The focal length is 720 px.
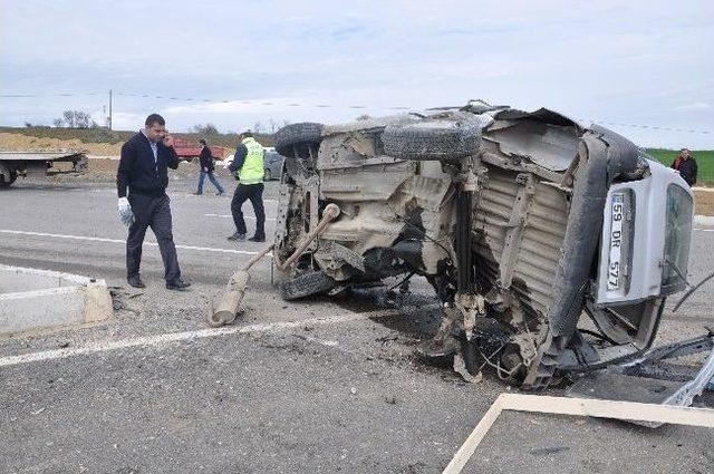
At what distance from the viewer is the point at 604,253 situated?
3801 millimetres

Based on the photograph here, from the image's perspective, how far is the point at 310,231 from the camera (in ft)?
18.8

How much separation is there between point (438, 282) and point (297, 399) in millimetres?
1602

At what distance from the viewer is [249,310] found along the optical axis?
559cm

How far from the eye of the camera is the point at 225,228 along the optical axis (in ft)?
35.0

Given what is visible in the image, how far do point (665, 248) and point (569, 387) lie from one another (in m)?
0.96

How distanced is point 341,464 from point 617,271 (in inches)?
71.2

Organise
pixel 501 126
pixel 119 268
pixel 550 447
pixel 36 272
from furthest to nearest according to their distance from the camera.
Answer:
pixel 119 268 → pixel 36 272 → pixel 501 126 → pixel 550 447

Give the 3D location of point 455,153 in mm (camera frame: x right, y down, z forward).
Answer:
(515, -437, 3734)

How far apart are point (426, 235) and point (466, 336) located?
27.2 inches

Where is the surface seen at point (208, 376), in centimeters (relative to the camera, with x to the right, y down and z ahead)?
(-86, 81, 414)

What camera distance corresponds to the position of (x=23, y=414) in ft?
11.8

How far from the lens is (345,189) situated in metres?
5.36

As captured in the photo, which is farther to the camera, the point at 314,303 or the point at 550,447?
the point at 314,303

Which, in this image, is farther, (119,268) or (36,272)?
(119,268)

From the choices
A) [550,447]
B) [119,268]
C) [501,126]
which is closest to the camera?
[550,447]

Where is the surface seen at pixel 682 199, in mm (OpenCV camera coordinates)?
(1908, -223, 4199)

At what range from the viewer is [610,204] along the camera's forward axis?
3.76 metres

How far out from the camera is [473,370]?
4.29 meters

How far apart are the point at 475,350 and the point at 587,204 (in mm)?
1182

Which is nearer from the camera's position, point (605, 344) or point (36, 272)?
point (605, 344)

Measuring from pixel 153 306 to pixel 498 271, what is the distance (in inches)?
110

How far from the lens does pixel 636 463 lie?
10.8 feet
